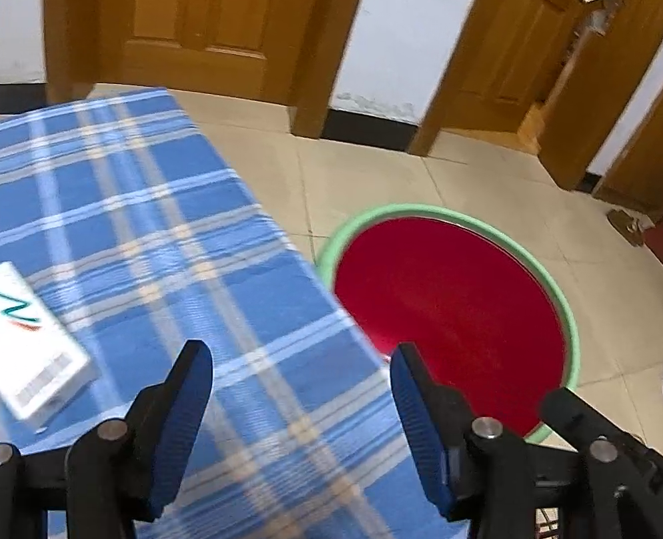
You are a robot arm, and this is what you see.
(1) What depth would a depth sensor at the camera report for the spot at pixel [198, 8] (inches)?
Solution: 44.9 inches
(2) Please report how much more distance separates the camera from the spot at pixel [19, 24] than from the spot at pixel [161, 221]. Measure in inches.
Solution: 22.1 inches
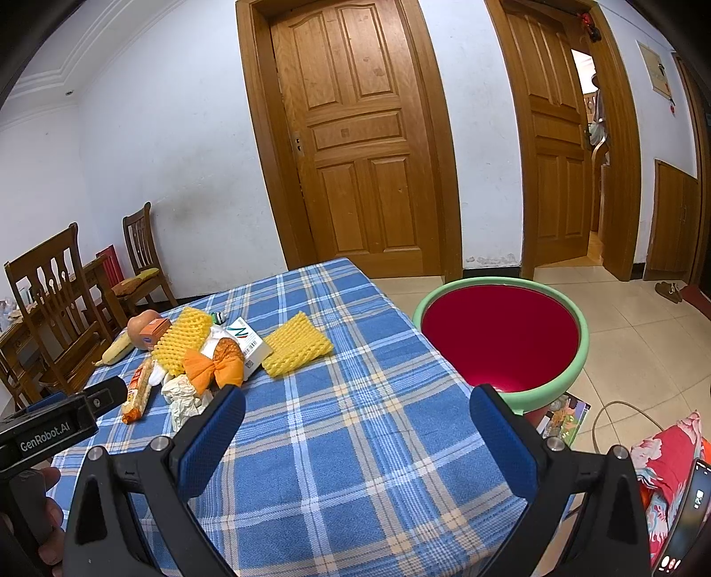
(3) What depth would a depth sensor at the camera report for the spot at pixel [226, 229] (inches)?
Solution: 58.0 inches
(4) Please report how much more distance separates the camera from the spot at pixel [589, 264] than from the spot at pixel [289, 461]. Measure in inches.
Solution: 49.1 inches
